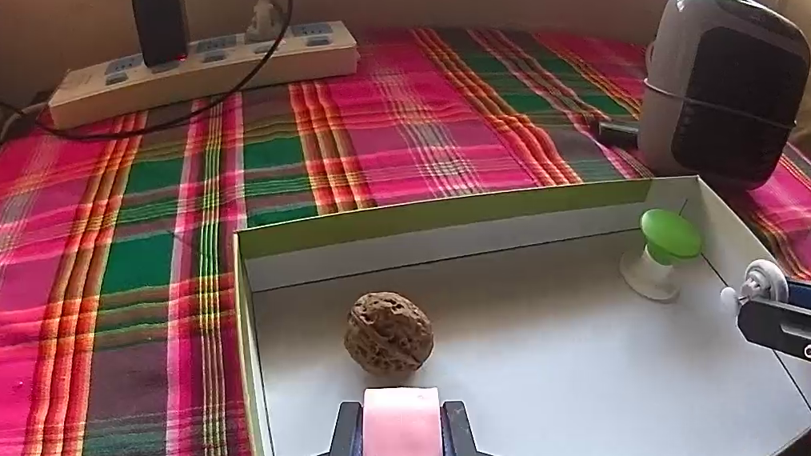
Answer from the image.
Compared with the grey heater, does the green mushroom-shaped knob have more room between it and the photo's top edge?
yes
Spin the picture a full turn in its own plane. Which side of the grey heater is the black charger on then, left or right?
left
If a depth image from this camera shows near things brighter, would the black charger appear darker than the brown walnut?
yes
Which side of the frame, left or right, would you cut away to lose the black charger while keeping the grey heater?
left
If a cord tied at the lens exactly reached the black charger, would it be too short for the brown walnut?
no
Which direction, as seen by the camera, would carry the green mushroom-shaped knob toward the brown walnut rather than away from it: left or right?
left
